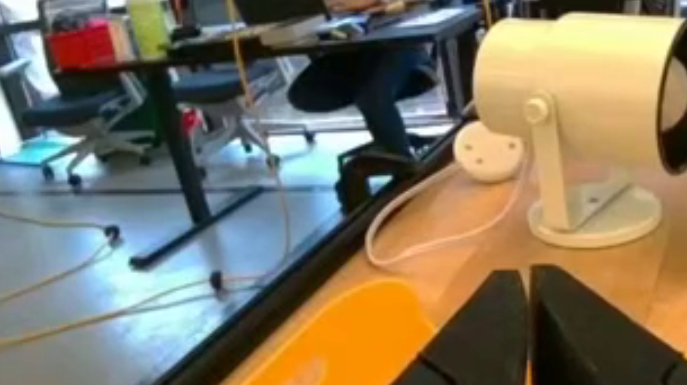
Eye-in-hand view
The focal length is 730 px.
Which sits closer to the camera, pixel (244, 23) or pixel (138, 215), in this frame?
A) pixel (244, 23)
B) pixel (138, 215)
A
How far is pixel (514, 242) from where the picture was taken?
A) 0.9 ft
B) 0.2 ft
C) 1.8 ft
D) 0.5 ft
C
How far does the camera sit from pixel (120, 237)?
A) 11.2 ft
B) 5.7 ft
A
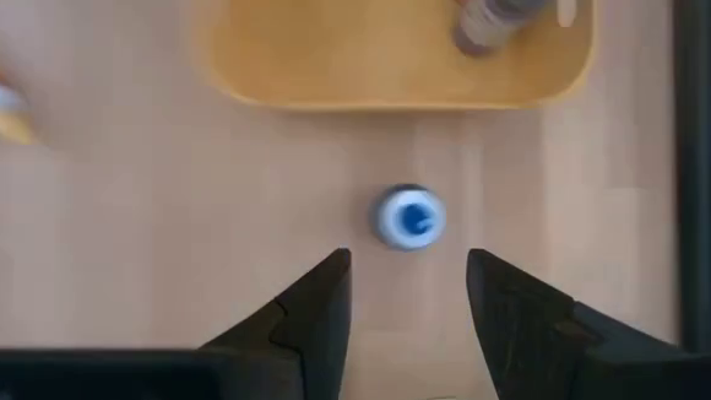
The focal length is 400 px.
How far is pixel (141, 217) from where the picture was taken?
A) 0.4 ft
B) 1.8 ft
C) 0.9 ft
D) 0.2 ft
C
How far does the camera sit from pixel (223, 247)?
A) 1.4 ft
B) 0.9 ft
B
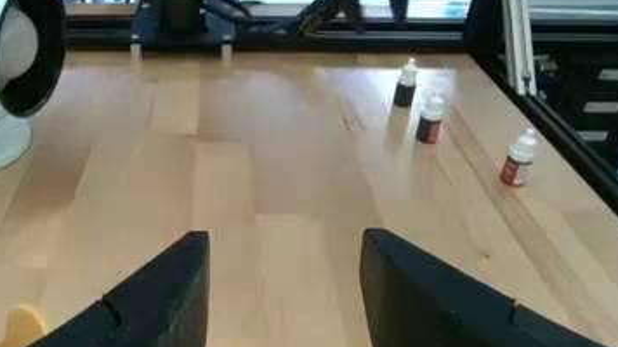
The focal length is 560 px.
How far is pixel (447, 214) from where the picture was taken?
A) 1.5 ft
B) 0.6 ft
C) 0.9 ft
A
How far does the camera sit from pixel (111, 262)?
A) 0.6 ft
B) 0.4 ft
C) 1.2 ft
D) 0.9 ft
C
